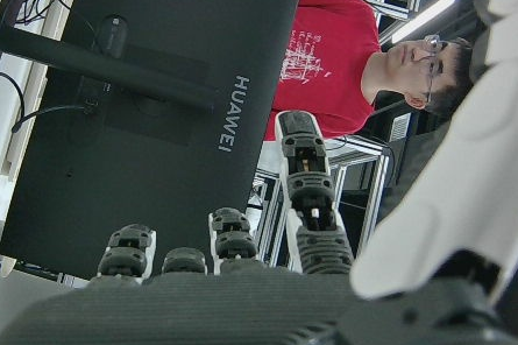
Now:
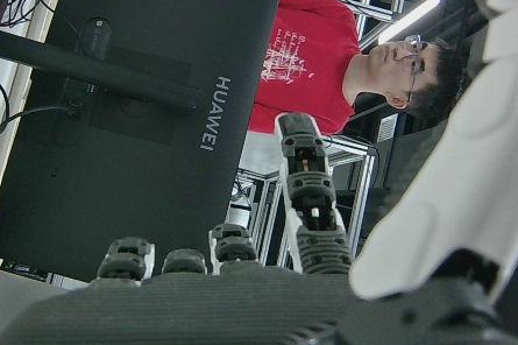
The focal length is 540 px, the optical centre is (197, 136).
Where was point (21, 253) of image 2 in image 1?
[35, 253]
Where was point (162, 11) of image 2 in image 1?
[179, 8]
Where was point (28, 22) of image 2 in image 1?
[43, 20]
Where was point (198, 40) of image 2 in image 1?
[216, 38]
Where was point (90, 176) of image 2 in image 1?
[105, 176]
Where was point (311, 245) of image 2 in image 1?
on the gripper
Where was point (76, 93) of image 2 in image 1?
[92, 92]
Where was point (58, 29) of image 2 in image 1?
[74, 27]
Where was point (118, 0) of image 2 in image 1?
out of view
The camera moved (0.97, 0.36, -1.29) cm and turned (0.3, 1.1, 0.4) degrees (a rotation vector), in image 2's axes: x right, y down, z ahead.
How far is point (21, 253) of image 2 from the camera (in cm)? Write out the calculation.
Same point in image 1: (35, 253)
Lens distortion: small
Without the rotation = (35, 253) rotated by (-0.3, -1.1, -0.4) degrees = (24, 258)
Disparity in y = 258 − 253 = 5 px, too small to triangulate
Estimated depth ≈ 74.1 cm
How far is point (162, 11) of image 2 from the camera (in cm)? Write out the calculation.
Same point in image 1: (179, 8)
Lens distortion: small
Without the rotation = (179, 8) rotated by (-0.3, -1.1, -0.4) degrees = (168, 11)
Disparity in x = 168 − 162 = 6 px, too small to triangulate
Estimated depth ≈ 79.1 cm
